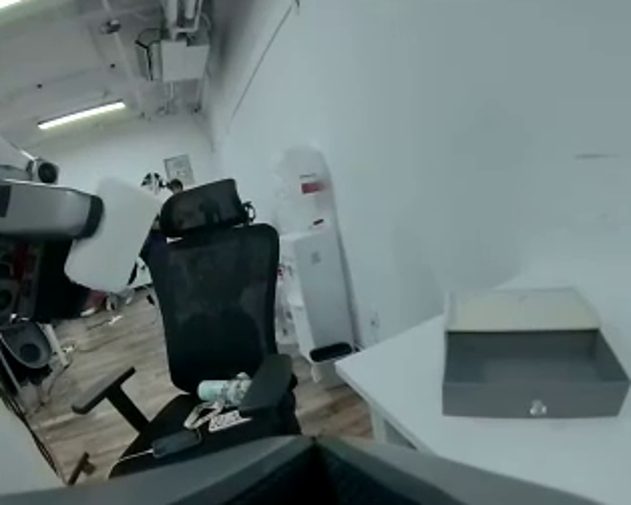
Q1. For this image, is the camera closer to the spot at pixel [302, 59] or not, when compared with the spot at pixel [505, 308]?
A. Yes
B. No
A1. B

Q2. Depth reading at the spot at pixel [290, 157]?
A. 2.63 m
B. 1.45 m
A2. B

Q3. The spot at pixel [207, 41] and the spot at pixel [374, 218]: distance?
A. 10.29 m
B. 1.19 m
C. 2.44 m
D. 5.02 m
A3. C

Q4. Is the spot at pixel [374, 218] at a shallower depth than the spot at pixel [151, 137]?
A. Yes
B. No
A4. A

Q5. In three-dimensional space, how far apart are the spot at pixel [290, 157] and the spot at pixel [218, 278]?
A. 2.11 m
B. 0.77 m
C. 3.48 m
D. 1.28 m
A5. B

Q6. So which is further, the spot at pixel [207, 41] or the spot at pixel [218, 278]?
A. the spot at pixel [207, 41]
B. the spot at pixel [218, 278]
A6. A

Q7. I'm wondering how far the spot at pixel [302, 59] is from the spot at pixel [505, 308].
A. 1.49 m
B. 0.97 m
A7. A

